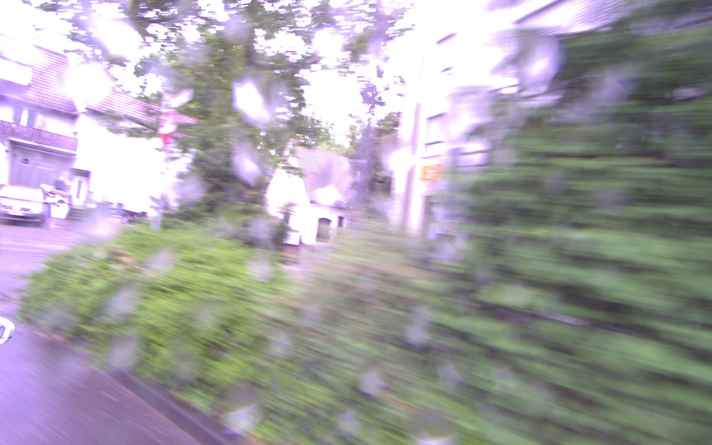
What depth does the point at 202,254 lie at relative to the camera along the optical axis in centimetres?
388

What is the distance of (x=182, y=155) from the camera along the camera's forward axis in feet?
26.4

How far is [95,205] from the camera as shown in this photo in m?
25.8

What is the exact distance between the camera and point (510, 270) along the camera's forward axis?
2.01 metres

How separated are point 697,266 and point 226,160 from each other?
20.6ft

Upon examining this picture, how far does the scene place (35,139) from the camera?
2336 cm

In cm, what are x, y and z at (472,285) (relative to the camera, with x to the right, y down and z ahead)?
(69, 30, 219)

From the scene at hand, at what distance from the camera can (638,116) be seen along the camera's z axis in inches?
66.6

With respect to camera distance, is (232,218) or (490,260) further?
(232,218)

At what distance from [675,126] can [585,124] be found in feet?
1.26

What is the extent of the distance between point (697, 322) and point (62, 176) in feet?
106

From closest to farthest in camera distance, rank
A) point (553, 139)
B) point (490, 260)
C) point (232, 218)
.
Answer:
point (553, 139), point (490, 260), point (232, 218)

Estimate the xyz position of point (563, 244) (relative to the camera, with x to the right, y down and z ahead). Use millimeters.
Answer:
(939, 54, 1665)

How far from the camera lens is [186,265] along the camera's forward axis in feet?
12.8

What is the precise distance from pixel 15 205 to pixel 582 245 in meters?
21.6

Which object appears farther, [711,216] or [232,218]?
[232,218]

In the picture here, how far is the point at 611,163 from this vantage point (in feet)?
5.61

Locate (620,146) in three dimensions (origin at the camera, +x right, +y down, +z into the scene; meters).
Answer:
(1.31, -0.41, 1.83)

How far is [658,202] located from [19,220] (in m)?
21.6

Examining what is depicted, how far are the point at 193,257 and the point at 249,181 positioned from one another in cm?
327

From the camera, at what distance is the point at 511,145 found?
239cm

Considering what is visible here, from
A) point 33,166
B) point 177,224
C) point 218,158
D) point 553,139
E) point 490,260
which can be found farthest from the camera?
point 33,166

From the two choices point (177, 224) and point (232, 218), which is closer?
point (177, 224)
